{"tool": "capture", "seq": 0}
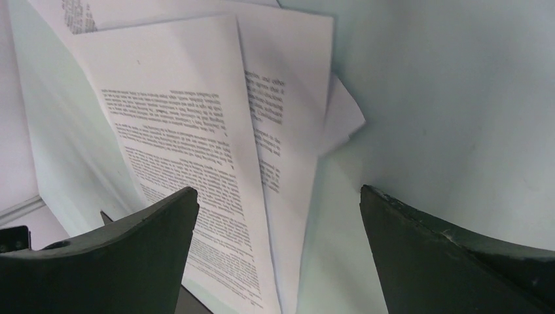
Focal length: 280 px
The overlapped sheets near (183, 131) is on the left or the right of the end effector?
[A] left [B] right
A
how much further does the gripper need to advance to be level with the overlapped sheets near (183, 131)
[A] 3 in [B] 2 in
A
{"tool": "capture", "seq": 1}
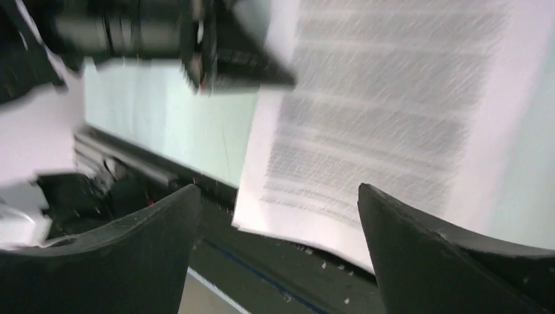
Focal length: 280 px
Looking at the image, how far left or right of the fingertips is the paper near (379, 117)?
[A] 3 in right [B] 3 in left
A
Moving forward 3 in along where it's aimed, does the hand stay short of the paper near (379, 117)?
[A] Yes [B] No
A
